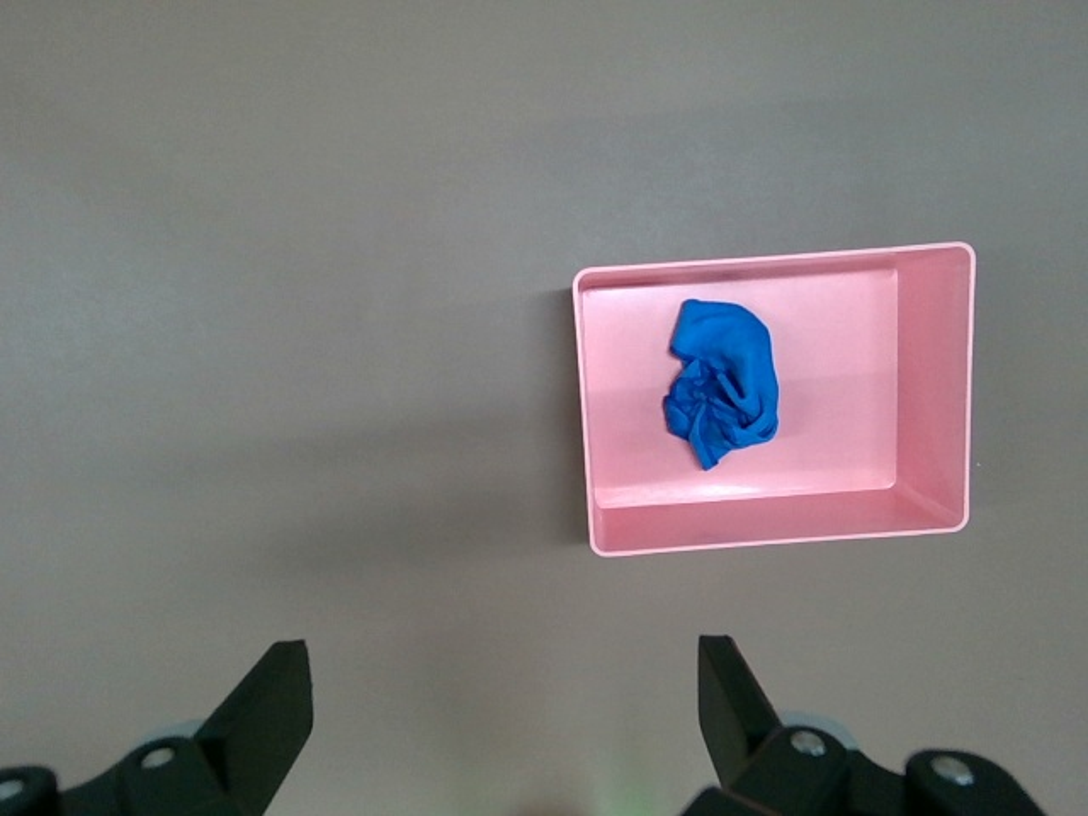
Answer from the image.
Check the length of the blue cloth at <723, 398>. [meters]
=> 0.143 meters.
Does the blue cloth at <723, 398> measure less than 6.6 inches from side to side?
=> Yes.
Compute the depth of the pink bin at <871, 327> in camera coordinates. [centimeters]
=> 61.6 centimeters.
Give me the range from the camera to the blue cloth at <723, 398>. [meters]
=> 0.599 meters.
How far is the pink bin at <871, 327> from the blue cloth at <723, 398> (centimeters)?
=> 16.0 centimeters.
